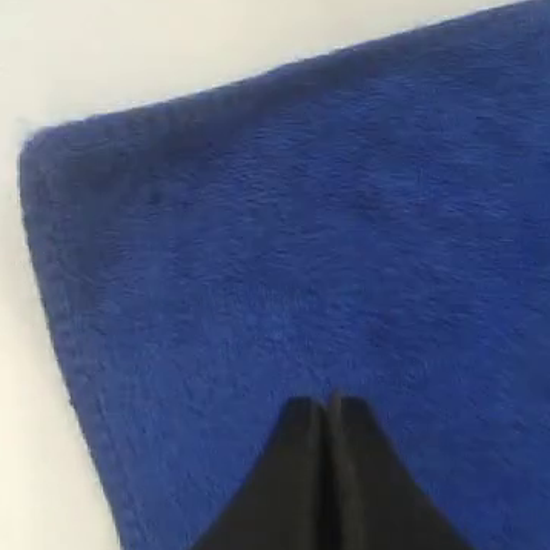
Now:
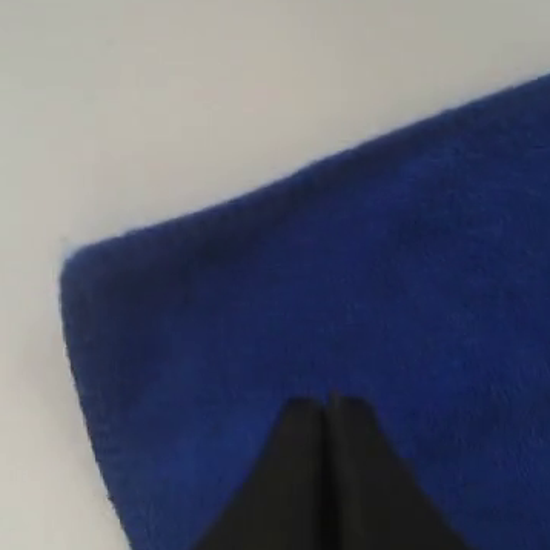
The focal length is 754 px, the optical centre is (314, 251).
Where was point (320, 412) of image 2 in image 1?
on the gripper
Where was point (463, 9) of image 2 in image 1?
out of view
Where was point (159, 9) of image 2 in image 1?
out of view
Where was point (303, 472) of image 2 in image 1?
on the gripper
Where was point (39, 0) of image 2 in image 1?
out of view
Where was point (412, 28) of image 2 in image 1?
out of view
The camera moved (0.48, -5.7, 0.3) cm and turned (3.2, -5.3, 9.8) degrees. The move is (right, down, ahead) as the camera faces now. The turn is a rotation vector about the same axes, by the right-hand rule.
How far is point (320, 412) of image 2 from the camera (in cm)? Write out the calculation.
Match in image 1: it moves with the camera, so can't triangulate
Estimated depth ≈ 10.8 cm
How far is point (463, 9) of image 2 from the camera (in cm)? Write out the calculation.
Match in image 1: out of view, so can't triangulate
Estimated depth ≈ 21.9 cm
